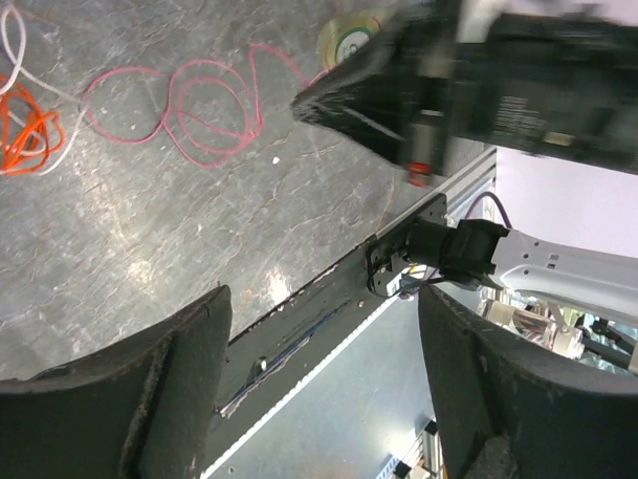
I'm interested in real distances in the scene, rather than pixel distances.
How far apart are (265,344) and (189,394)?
355mm

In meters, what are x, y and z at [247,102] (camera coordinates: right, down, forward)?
(-0.062, -0.119, 0.356)

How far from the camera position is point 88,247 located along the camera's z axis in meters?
0.292

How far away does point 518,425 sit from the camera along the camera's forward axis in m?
0.067

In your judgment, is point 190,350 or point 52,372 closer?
point 52,372

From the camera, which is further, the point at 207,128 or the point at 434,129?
the point at 207,128

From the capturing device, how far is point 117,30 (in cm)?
27.2

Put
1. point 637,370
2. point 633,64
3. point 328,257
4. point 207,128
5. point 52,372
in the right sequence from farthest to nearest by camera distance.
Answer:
point 637,370 → point 328,257 → point 207,128 → point 633,64 → point 52,372

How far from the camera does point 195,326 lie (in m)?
0.105

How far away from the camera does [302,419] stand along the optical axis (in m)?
0.524

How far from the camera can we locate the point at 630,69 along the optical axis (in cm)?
14.7

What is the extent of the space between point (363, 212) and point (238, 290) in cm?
19.6

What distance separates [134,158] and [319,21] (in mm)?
221

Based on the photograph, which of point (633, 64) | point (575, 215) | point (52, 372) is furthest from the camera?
point (575, 215)

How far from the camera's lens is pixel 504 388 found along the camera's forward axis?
0.236ft

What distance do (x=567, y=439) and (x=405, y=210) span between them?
547mm

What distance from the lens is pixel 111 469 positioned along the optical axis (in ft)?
0.223

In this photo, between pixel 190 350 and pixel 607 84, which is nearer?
pixel 190 350

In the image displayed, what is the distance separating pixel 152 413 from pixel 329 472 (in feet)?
2.026

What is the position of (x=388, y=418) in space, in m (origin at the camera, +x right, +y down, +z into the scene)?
(0.120, 0.311, 0.709)

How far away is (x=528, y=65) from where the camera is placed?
0.520 ft

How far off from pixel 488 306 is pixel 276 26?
0.769 m

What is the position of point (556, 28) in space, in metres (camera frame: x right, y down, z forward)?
(0.094, -0.084, 0.159)
